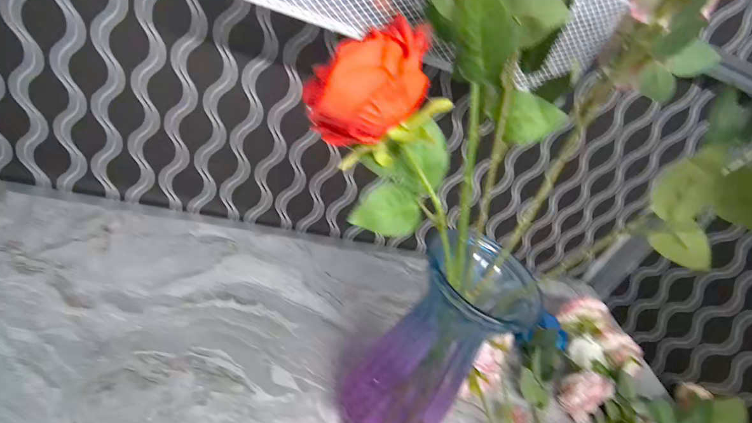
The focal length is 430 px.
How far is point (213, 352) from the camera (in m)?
0.465
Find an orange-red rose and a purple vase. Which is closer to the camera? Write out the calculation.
Orange-red rose: pixel (366, 91), depth ≈ 23.3 cm
Purple vase: pixel (400, 388), depth ≈ 39.8 cm
Depths: 23.3 < 39.8
Answer: orange-red rose
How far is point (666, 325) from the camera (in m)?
0.757
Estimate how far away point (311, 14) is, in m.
0.361
